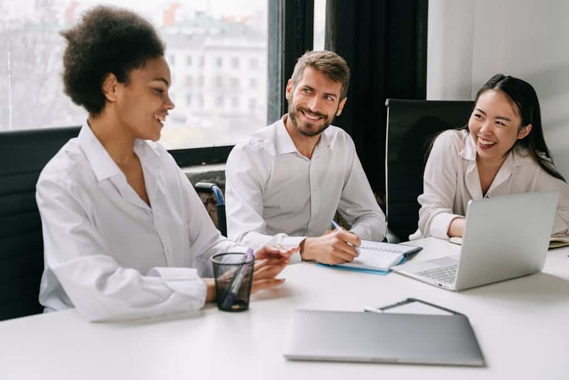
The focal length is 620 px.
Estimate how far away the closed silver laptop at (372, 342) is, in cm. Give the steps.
Opposite edges: (290, 336), (478, 342)
Real size ~ 34.0 cm
Size in the image = sqrt((478 - 290)**2 + (342 - 336)**2) = 188 px
Distance = focal length * real size / size in the image = 620 * 34.0 / 188 = 112.1 cm
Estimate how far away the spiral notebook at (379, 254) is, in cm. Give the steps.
Opposite edges: (337, 266), (421, 248)
Real size ~ 23.3 cm
Size in the image = sqrt((421 - 337)**2 + (266 - 248)**2) = 86 px
Distance = focal length * real size / size in the image = 620 * 23.3 / 86 = 168.0 cm
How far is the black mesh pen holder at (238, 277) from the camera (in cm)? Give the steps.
Opposite edges: (253, 250), (227, 311)
Real size ~ 13.6 cm
Size in the image = sqrt((253 - 227)**2 + (311 - 250)**2) = 66 px
Distance = focal length * real size / size in the image = 620 * 13.6 / 66 = 127.8 cm
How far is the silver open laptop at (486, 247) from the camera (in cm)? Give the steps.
Opposite edges: (392, 268), (551, 232)
Real size ~ 38.6 cm
Size in the image = sqrt((551 - 392)**2 + (268 - 232)**2) = 163 px
Distance = focal length * real size / size in the image = 620 * 38.6 / 163 = 146.8 cm
